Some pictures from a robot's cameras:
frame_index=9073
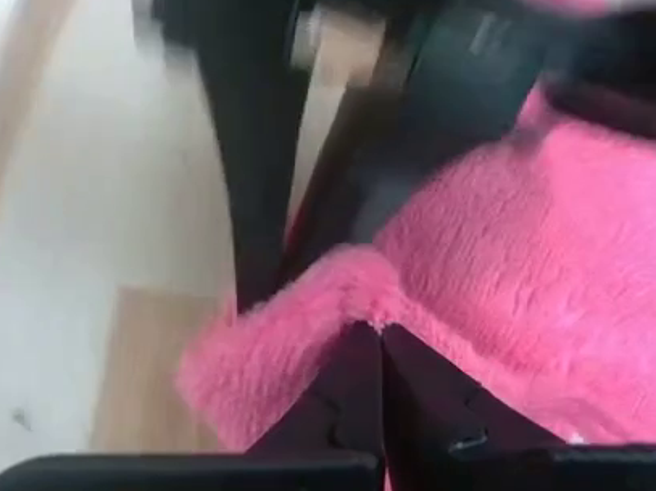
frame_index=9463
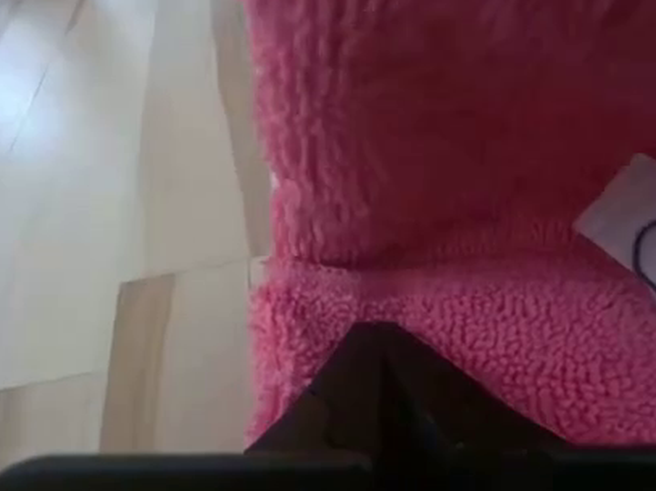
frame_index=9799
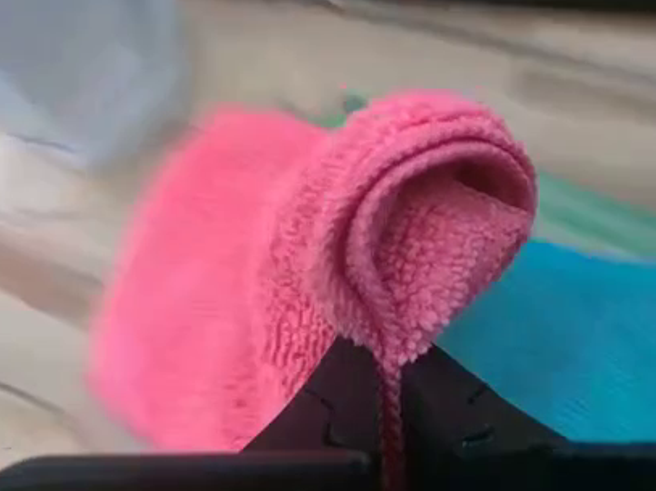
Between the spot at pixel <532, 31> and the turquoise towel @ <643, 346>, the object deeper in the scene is the spot at pixel <532, 31>.
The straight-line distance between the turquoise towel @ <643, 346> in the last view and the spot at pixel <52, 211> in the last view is 0.32 m.
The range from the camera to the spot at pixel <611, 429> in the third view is 0.18 m.
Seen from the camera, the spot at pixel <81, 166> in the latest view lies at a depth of 0.32 m.
